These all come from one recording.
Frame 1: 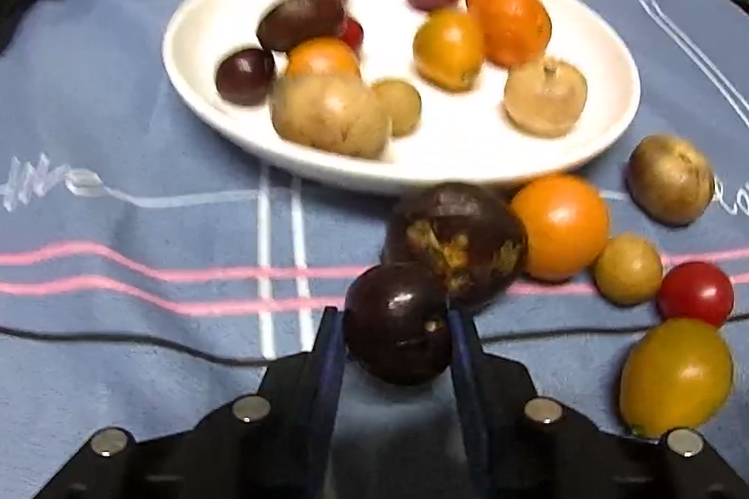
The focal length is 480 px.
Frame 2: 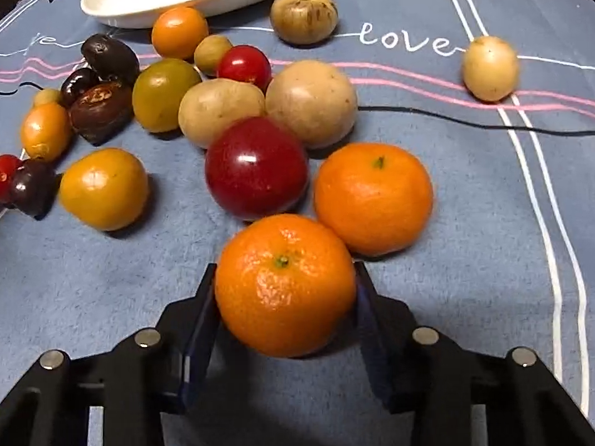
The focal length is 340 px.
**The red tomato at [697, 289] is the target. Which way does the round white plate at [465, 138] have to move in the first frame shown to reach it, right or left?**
right

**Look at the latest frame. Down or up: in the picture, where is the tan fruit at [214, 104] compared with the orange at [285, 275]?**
up

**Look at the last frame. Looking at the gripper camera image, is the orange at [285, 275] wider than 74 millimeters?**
no

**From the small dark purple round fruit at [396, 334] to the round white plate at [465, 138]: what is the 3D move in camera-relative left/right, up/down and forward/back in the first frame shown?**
right: 32 millimeters; up: 60 millimeters; forward: 109 millimeters

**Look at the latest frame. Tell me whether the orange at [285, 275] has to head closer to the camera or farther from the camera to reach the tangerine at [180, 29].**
farther

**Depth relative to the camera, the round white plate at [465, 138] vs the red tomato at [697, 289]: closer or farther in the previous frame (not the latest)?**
farther

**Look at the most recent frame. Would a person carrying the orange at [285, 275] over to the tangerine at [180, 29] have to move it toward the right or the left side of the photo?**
left

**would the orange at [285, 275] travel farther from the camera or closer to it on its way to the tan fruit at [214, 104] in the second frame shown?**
farther

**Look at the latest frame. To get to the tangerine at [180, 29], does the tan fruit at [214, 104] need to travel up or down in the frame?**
up

